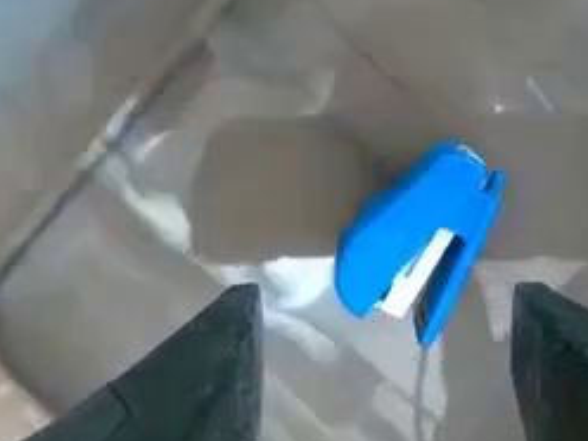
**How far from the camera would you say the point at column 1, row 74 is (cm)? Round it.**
It's about 18 centimetres away.

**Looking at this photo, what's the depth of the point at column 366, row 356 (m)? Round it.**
Close to 0.18 metres.

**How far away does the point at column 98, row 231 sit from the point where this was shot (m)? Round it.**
It's roughly 0.18 metres from the lens.

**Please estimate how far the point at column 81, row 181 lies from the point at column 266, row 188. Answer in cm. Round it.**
They're about 4 centimetres apart.

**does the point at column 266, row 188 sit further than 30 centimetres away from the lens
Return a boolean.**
false

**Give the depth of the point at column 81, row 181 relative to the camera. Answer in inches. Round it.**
Depth: 7 inches.

